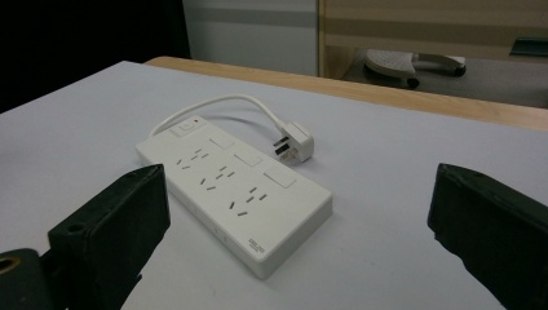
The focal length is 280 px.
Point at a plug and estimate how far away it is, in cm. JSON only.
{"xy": [295, 145], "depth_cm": 28.9}
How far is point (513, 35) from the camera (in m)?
1.085
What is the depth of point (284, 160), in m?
0.306
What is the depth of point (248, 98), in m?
0.352
